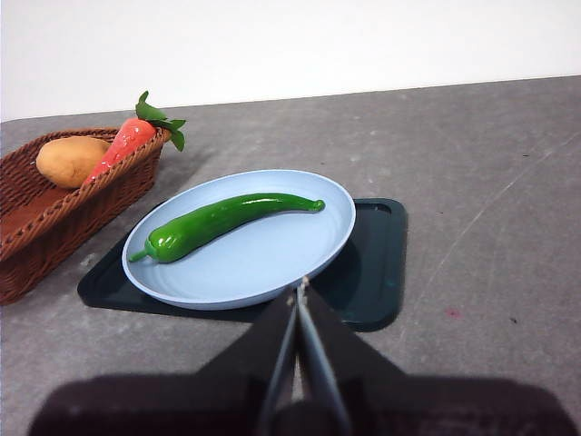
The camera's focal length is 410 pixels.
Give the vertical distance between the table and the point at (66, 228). ~4 cm
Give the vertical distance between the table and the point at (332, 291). ~0 cm
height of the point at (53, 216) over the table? ~6 cm
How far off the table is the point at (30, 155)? ~6 cm
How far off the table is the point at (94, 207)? ~4 cm
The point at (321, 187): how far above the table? ~3 cm
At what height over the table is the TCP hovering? ~13 cm
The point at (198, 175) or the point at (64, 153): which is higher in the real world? the point at (64, 153)
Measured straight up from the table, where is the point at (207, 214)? ~3 cm
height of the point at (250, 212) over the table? ~2 cm
